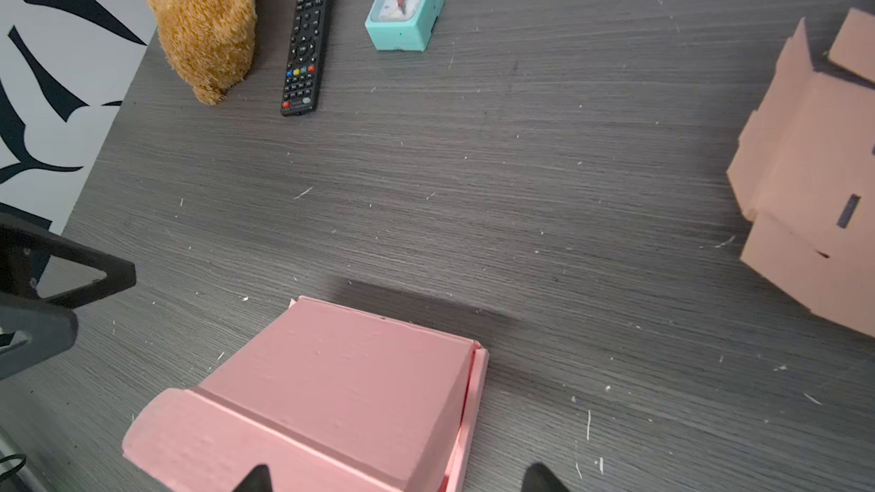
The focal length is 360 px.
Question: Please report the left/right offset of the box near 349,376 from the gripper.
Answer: 0.027 m left, roughly.

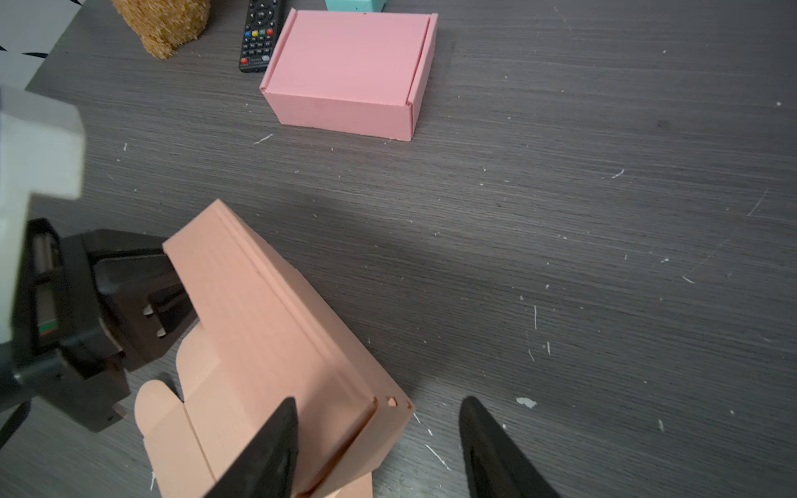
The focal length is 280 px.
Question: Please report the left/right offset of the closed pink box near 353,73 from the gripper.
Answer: 0.021 m left, roughly.

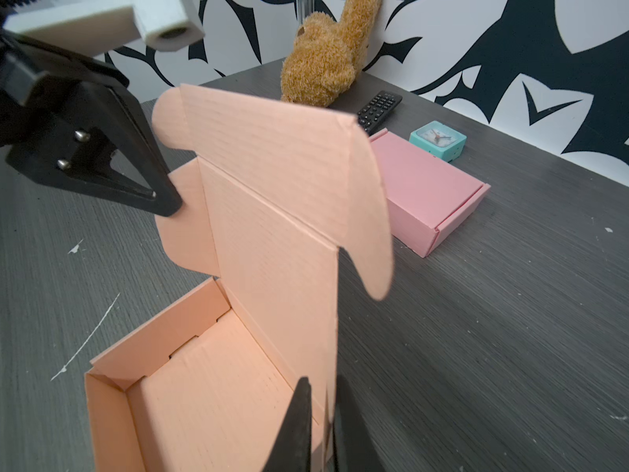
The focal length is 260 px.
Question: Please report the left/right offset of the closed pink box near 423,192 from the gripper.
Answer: 0.116 m right, roughly.

